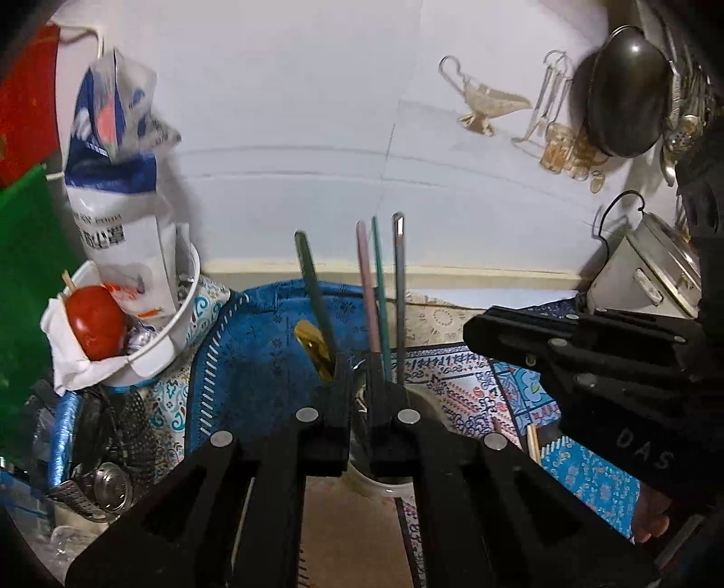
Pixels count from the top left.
The point at <537, 288> is it farther from camera than the point at <273, 254>?
yes

What depth would a depth sensor at the camera report for the point at <200, 340>? [cm]
26.2 centimetres

Can you tell me whether the point at <201, 102> or the point at <371, 182> is closer to the camera?
the point at <201, 102>

Determine whether the point at <530, 173> is located at a distance greater than 44 centimetres from the camera.
no

Report the depth value at the point at <516, 105>. [cm]
23.9 centimetres

Kindly provide the distance between the point at <371, 182> and the point at <200, 340>. [cm]
25.9 centimetres

Find the real distance, not the image one, between the point at <273, 254> and the point at <201, 102>. [cm]
21.4 centimetres

How far apart, point to point, are the point at <516, 105> and the point at <537, 288>? [cm]
35.7 centimetres

